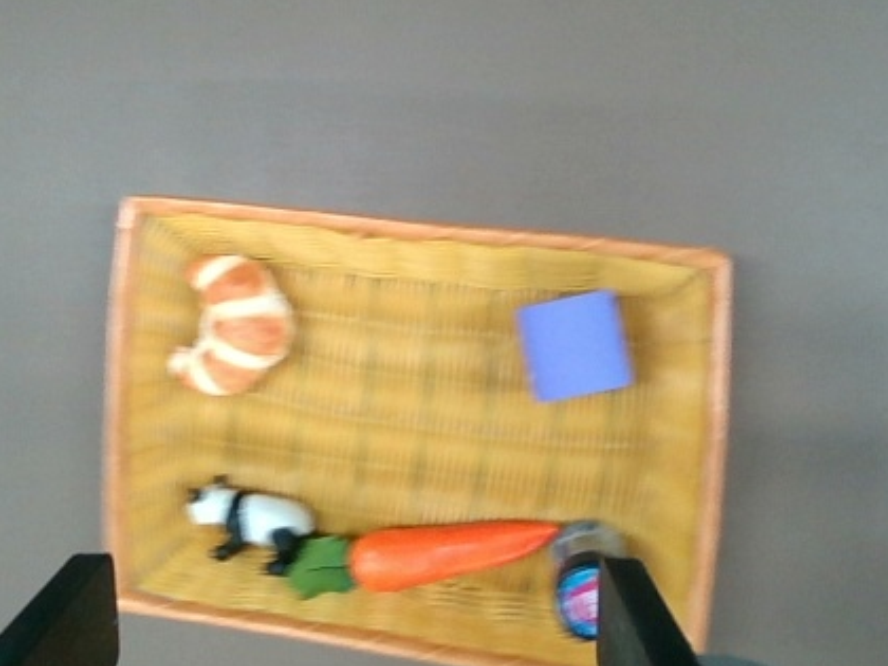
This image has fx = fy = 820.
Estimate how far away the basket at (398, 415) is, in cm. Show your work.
True span ~ 40.0 cm
Edges: (105, 417), (722, 475)
Span in pixels = sqrt((722 - 105)**2 + (475 - 417)**2) = 620 px
Distance = focal length * true span / span in pixels = 820 * 40.0 / 620 = 52.9 cm
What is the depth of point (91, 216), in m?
0.619
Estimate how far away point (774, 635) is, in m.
0.559
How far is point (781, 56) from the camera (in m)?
0.546
